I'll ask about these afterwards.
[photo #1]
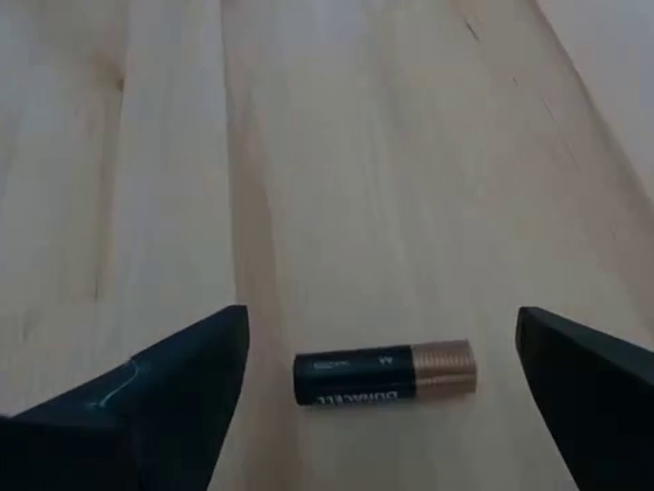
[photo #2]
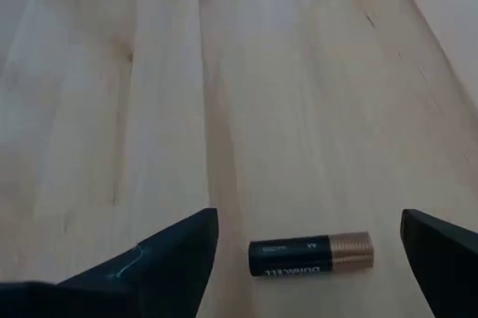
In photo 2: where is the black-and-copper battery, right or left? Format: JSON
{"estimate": "right"}
